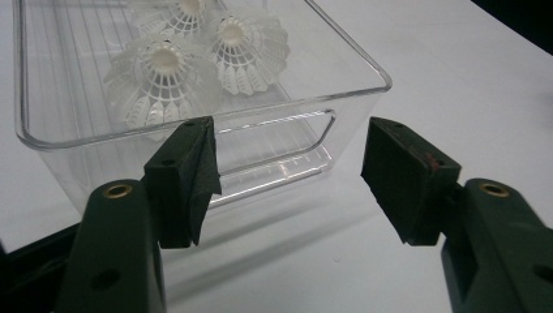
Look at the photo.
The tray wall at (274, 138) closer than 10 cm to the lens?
no
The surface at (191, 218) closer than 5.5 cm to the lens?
no
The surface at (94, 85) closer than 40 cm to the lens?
yes
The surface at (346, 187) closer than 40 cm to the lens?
yes
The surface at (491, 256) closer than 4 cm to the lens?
no
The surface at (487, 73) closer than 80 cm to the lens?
yes
